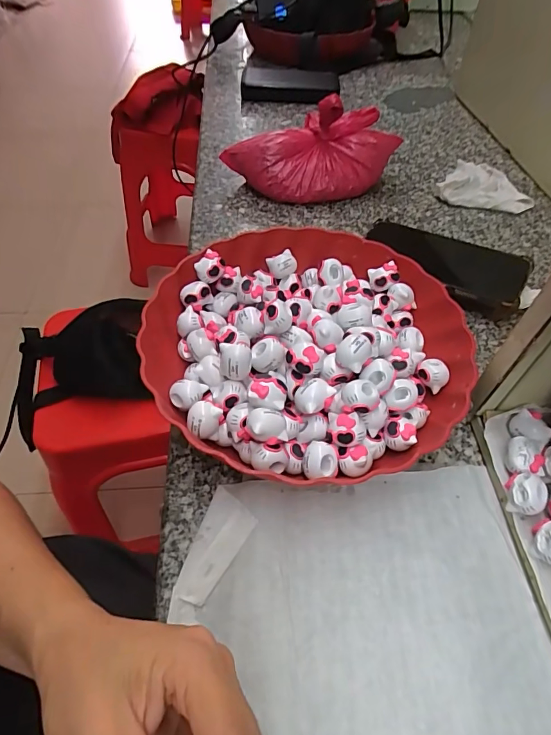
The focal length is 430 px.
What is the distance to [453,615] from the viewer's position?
25.2 cm

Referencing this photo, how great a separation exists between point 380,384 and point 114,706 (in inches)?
8.58

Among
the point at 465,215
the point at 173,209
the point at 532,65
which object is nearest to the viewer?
the point at 465,215

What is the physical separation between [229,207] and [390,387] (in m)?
0.329

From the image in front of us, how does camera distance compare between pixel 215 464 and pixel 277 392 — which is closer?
pixel 277 392

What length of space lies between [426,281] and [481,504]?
0.612ft

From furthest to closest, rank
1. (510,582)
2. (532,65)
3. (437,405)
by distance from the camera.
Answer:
(532,65)
(437,405)
(510,582)

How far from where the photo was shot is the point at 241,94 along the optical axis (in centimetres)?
72.8

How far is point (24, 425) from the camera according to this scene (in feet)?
2.391

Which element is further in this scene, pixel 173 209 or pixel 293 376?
pixel 173 209

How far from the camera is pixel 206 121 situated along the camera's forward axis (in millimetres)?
676

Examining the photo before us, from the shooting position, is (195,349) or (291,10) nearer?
(195,349)

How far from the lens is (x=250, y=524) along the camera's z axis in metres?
0.278

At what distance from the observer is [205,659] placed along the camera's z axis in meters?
0.156

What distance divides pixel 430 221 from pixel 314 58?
22.34 inches

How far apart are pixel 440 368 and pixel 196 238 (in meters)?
0.300

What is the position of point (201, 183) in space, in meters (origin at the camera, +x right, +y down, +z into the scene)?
(-0.094, -0.234, 0.552)

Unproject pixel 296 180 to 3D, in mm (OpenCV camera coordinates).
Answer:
(25, -221, 512)

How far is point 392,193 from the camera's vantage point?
0.559 meters

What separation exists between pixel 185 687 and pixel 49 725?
5.3 centimetres

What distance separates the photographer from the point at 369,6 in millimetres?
934

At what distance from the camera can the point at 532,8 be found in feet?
2.916

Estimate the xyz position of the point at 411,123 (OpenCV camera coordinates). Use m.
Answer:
(0.223, -0.398, 0.707)
